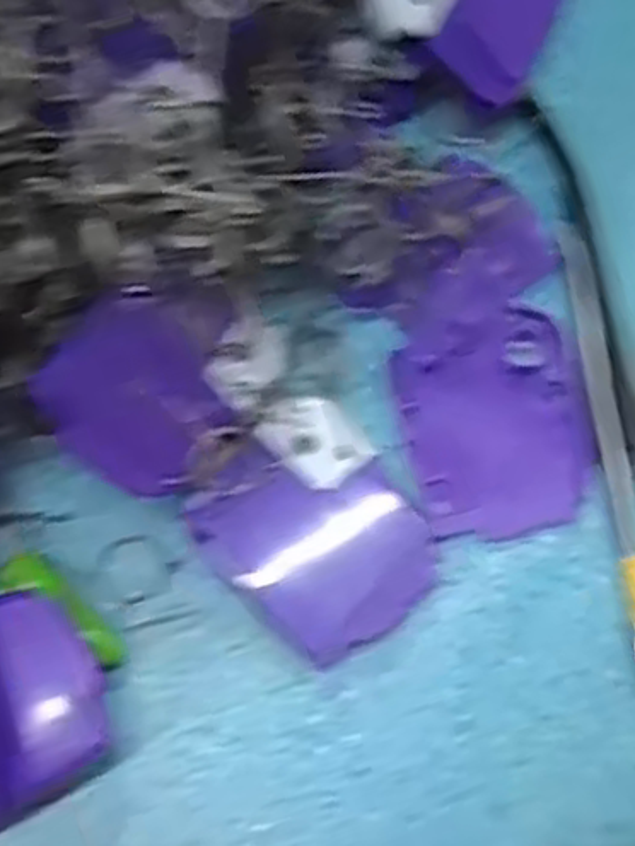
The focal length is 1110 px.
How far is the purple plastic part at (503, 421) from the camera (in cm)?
30.7
